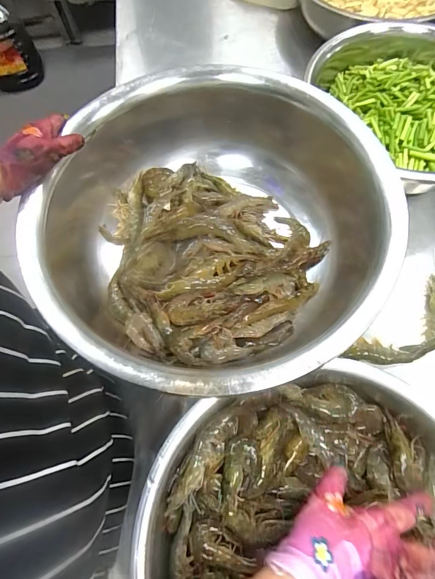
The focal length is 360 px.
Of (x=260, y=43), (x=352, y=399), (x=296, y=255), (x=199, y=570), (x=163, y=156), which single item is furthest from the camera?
(x=260, y=43)

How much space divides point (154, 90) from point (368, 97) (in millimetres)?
359

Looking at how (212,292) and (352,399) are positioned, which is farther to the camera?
(212,292)

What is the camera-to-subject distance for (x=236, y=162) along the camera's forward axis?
0.636 m

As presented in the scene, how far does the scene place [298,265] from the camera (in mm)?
572

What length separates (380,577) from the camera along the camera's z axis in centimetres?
31.4

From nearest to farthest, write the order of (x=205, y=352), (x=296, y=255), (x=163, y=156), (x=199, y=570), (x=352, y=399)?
(x=199, y=570), (x=352, y=399), (x=205, y=352), (x=296, y=255), (x=163, y=156)

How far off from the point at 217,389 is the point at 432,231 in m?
0.464

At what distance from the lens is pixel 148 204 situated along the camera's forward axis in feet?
2.060

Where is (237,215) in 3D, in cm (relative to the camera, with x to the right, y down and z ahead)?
(3.4, -12.6, 60.9)

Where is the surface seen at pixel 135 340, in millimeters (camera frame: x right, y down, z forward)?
(-114, 70, 507)

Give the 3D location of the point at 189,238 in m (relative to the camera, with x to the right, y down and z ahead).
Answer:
(-0.044, -0.082, 0.568)

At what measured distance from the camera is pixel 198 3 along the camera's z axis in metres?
0.868

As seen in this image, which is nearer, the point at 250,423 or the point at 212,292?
the point at 250,423

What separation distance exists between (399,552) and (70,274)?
51.6 centimetres

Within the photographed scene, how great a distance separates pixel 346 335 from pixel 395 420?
139 millimetres

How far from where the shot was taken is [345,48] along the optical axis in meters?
0.656

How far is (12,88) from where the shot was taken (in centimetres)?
187.1

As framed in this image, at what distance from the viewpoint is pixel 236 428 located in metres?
0.430

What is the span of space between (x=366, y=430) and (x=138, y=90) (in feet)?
1.894

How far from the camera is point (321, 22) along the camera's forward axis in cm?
74.2

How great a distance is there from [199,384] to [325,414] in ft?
0.549

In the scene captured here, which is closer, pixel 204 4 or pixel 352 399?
pixel 352 399
